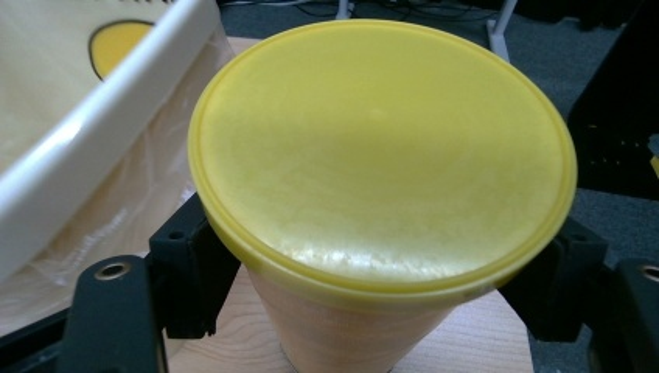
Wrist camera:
1. Which is at less depth: the spot at pixel (149, 149) or the yellow lid at (381, 146)?
the yellow lid at (381, 146)
2. What depth would a depth sensor at the camera report for the spot at pixel (215, 257)? In centimetres, please. A rough figure will do. Write numbers in words.
eight centimetres
3. Please tell me the depth of the spot at pixel (512, 358) as seen from the camera. In centimetres, please. A rough figure will do. Write numbers in words.
nineteen centimetres
4. does the spot at pixel (226, 156) exceed 3 centimetres in distance from the camera
(Y/N)
Y
5. How far apart are the yellow lid at (381, 146) and the spot at pixel (512, 358) in real space, point to point? In centimetres, please. A rough figure will do. Write numbers in words.
nineteen centimetres
6. I'd like to know which is nearer the camera: the spot at pixel (135, 185) or the spot at pixel (341, 83).
the spot at pixel (341, 83)
7. What's the distance to the spot at pixel (583, 108) from the camera position? In centimetres, please. A rough figure will do. Write numbers in words.
one hundred two centimetres
